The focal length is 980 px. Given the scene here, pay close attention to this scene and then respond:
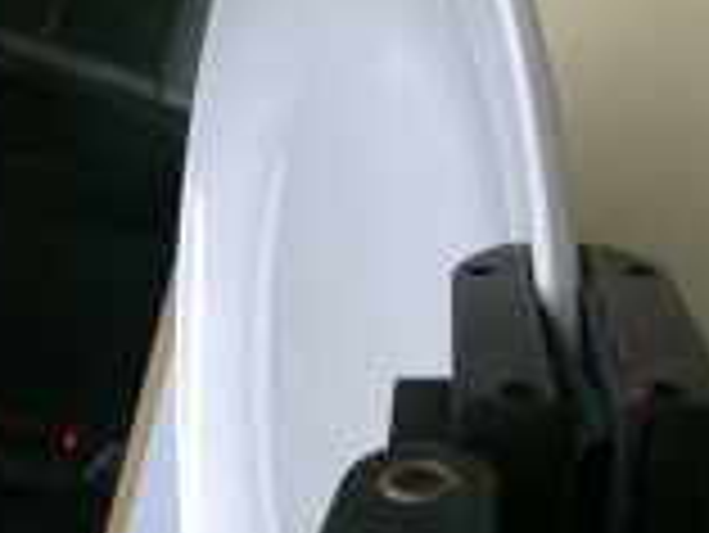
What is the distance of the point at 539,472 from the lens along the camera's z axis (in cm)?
8.0

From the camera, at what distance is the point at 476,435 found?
81mm

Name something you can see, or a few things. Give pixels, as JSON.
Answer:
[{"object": "plate", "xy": [372, 164]}]

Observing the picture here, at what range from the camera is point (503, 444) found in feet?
0.264

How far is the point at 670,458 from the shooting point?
3.02 inches
